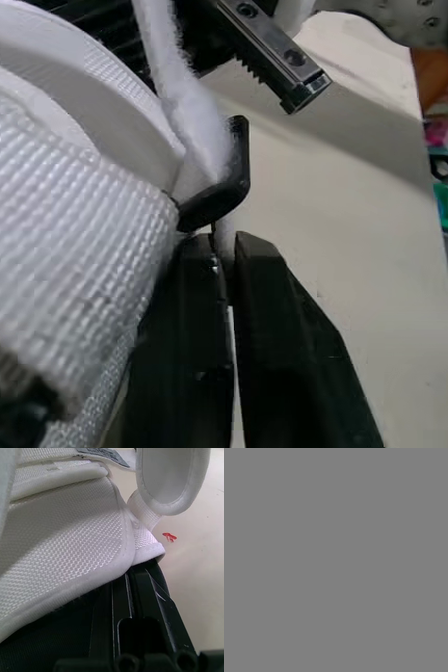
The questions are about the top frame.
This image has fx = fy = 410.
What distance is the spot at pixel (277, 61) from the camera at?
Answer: Approximately 10.9 cm.
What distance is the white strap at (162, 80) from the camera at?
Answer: Approximately 8.5 cm.
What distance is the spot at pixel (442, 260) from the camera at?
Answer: Approximately 18.3 cm.
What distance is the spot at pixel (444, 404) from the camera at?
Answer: Approximately 13.9 cm.
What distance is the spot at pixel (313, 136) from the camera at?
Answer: Approximately 19.2 cm.
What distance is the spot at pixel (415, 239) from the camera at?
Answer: Approximately 18.3 cm.
